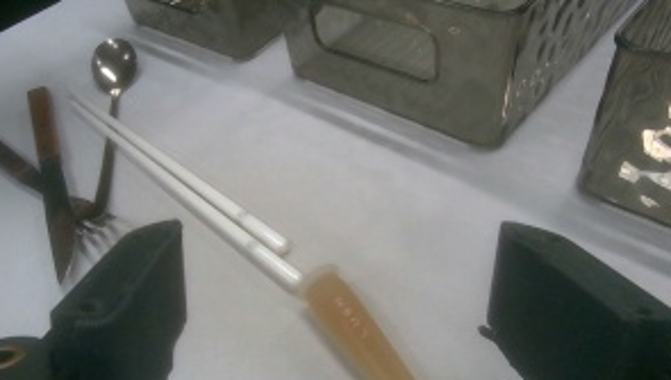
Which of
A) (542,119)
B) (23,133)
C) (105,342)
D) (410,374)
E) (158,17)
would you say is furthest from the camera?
(158,17)

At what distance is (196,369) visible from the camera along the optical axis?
0.650 ft

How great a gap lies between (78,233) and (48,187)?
4.6cm

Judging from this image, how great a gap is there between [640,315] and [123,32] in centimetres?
44.6

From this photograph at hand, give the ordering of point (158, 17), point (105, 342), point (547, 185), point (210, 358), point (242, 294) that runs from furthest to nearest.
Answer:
point (158, 17) → point (547, 185) → point (242, 294) → point (210, 358) → point (105, 342)

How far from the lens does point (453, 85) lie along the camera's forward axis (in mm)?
251

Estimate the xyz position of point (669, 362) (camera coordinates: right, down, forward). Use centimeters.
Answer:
(4.6, 2.4, 7.1)

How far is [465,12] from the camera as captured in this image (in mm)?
221

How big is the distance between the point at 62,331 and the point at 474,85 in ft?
0.717

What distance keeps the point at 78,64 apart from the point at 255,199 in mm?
241

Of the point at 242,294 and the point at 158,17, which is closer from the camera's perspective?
the point at 242,294

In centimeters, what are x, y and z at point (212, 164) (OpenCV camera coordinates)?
(-7.3, -1.5, 28.8)

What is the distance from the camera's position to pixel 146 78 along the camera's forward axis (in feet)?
1.205

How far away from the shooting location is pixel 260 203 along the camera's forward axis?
0.261 m

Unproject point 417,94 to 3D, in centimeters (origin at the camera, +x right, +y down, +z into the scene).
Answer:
(4.3, -5.1, 27.2)

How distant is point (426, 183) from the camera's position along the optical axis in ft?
0.842

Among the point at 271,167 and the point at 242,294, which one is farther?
the point at 271,167

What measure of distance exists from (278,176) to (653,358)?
220mm

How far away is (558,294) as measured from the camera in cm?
8.3

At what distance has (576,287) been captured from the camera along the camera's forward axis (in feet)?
0.260

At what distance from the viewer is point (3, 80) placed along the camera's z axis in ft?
1.298

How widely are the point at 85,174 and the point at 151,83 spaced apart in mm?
96
